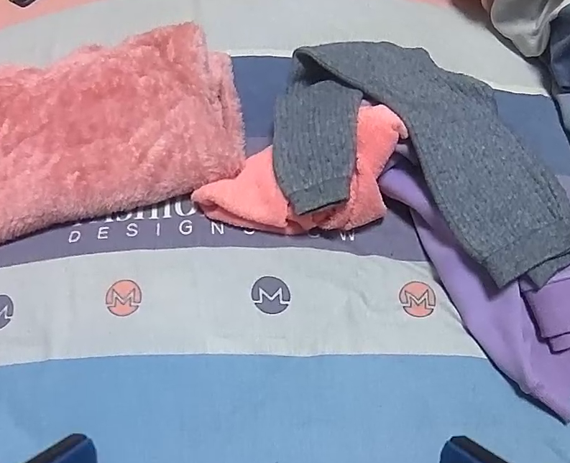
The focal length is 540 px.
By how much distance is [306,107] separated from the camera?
20.09 inches

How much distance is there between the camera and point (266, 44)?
2.212 feet

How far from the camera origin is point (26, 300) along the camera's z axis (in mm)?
498

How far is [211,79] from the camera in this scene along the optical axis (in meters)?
0.593

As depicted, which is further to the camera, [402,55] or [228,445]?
[402,55]

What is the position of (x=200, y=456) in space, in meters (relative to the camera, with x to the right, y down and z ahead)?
(-0.074, 0.193, 0.422)

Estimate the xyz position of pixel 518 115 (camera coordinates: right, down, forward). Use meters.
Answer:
(0.297, -0.155, 0.621)

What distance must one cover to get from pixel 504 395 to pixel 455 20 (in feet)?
1.770

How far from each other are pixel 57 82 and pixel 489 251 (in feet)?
1.668

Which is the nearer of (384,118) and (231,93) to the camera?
(384,118)

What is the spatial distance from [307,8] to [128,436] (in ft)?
1.975

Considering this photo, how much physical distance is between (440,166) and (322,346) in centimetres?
19.9

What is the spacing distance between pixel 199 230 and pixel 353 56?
0.825 feet

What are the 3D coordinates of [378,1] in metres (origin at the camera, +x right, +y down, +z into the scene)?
(0.137, -0.345, 0.727)

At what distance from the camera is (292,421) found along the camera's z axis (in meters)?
0.436

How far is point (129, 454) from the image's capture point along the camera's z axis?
42.3 centimetres

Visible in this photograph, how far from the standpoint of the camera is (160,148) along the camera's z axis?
0.524 metres

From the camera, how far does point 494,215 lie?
1.516 feet

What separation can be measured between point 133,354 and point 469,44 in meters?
0.596

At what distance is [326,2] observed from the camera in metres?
0.723

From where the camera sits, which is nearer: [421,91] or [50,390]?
[50,390]
